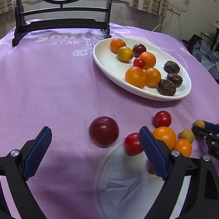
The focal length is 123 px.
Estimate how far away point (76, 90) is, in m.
0.217
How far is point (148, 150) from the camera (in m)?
0.090
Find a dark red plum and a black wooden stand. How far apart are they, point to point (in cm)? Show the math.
Dark red plum: at (104, 131), depth ≈ 13.7 cm
Black wooden stand: at (61, 22), depth ≈ 38.6 cm
Offset across the image ≈ 34.2 cm
Depth offset = 38.6 - 13.7 = 24.9 cm
Total distance = √(offset across the image² + depth offset²) = √(34.2² + 24.9²) = 42.3 cm
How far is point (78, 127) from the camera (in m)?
0.170
